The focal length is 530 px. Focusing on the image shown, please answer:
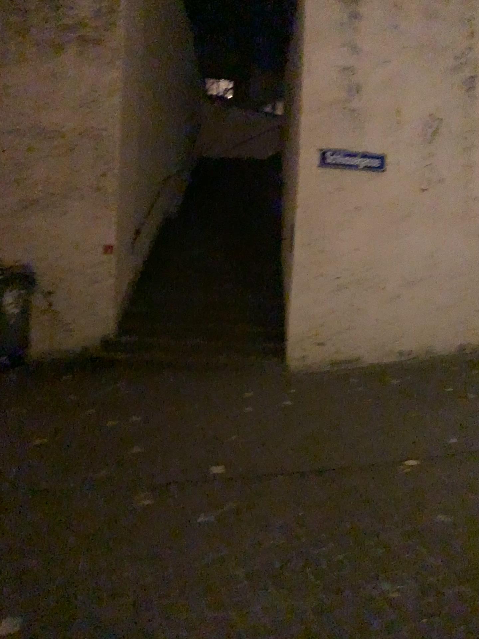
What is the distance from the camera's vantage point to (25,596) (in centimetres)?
230

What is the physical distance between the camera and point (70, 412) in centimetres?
498

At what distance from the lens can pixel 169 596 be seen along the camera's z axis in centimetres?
232

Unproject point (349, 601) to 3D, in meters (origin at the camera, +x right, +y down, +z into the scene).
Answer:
(0.48, 1.25, 2.29)

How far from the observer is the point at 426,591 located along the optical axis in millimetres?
2379

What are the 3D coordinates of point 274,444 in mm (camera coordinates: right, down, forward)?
(291, 1067, 4293)

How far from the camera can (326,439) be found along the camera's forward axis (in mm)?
4418

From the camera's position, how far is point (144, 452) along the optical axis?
13.4 feet

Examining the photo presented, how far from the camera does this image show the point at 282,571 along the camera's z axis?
8.23 feet

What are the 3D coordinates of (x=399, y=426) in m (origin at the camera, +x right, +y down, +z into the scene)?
(1.42, 1.01, 4.68)

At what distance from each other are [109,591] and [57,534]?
2.09 feet

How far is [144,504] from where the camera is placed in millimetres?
3219

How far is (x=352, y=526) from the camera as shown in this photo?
295cm

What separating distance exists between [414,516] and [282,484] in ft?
2.84

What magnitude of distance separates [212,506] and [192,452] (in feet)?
3.12
